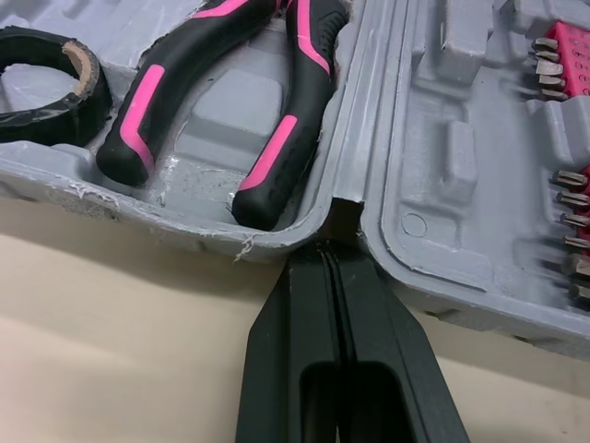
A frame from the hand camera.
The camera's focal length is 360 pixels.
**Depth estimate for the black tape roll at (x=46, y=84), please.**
108mm

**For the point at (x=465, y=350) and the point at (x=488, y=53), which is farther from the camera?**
The point at (x=488, y=53)

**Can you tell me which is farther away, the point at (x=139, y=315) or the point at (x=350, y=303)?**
The point at (x=139, y=315)

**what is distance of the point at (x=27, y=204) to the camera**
99mm

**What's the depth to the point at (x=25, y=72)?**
109mm

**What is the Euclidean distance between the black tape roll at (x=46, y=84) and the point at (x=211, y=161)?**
55mm

